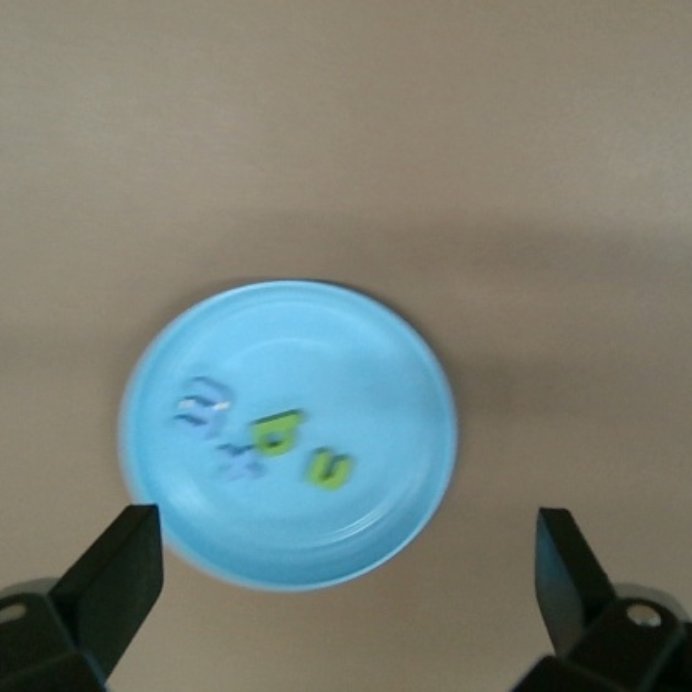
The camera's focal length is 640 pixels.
the blue plate near [289, 426] width (real) (centimetres) = 20
